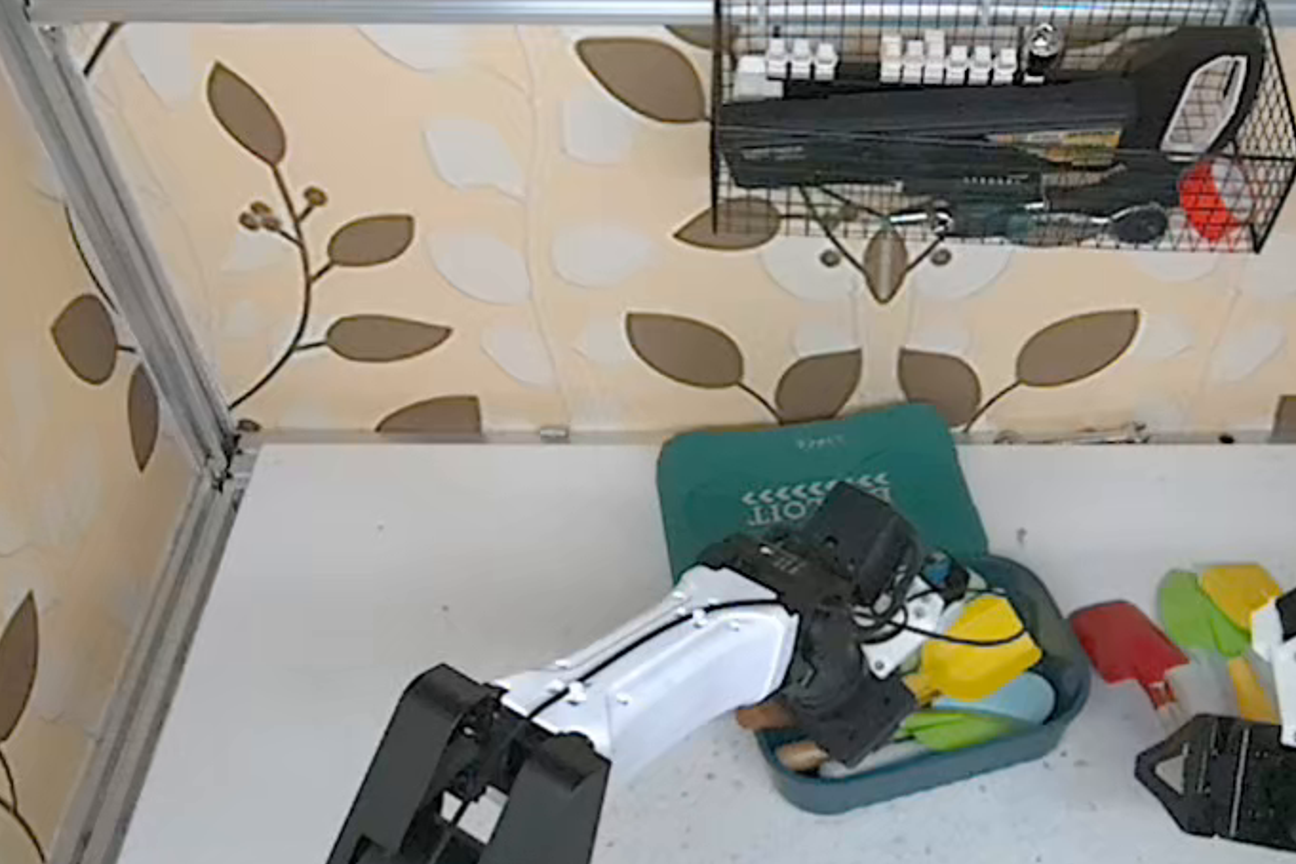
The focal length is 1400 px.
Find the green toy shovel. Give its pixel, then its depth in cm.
(1180, 592), 112.1 cm
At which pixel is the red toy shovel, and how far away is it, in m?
(1118, 634), 1.095 m
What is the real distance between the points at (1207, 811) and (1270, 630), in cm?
11.0
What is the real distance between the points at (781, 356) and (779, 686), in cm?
53.0
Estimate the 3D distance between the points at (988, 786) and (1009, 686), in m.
0.08
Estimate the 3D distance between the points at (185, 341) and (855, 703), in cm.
69.0
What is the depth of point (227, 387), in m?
1.24
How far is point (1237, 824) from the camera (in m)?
0.74
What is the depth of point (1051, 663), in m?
1.06
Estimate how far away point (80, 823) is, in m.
1.05
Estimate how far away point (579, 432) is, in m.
1.26
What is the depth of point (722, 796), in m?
1.01
